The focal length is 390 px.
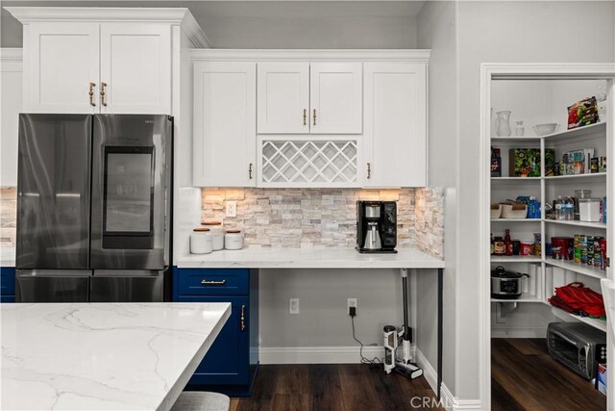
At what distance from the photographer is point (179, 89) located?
2555 millimetres

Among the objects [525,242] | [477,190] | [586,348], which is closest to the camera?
[477,190]

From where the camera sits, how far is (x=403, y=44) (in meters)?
3.20

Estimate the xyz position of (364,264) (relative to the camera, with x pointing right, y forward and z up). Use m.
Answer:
(0.38, 2.58, -0.39)

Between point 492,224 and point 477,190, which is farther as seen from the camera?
point 492,224

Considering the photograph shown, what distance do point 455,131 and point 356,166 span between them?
2.61 feet

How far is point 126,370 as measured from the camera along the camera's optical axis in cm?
91

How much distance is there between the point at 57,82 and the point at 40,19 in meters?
0.41

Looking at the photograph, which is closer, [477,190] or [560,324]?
[477,190]

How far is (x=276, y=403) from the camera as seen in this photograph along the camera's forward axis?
2533 mm

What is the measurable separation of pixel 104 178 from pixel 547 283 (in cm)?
381

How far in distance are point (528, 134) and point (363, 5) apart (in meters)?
2.08

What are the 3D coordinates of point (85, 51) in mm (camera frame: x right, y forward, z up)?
(-1452, 2553, 1004)

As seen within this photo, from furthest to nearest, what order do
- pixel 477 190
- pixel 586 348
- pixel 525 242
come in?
pixel 525 242, pixel 586 348, pixel 477 190

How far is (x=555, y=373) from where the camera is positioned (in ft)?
9.78

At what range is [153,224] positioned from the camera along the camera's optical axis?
242 centimetres

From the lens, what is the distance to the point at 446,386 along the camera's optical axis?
2.49 meters

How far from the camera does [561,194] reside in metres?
3.68

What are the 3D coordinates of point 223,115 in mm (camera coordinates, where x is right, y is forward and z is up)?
(-614, 2855, 653)

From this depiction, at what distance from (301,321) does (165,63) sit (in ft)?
7.10

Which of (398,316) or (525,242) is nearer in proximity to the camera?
(398,316)

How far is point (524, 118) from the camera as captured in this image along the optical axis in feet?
12.6

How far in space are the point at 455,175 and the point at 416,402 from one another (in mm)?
1481
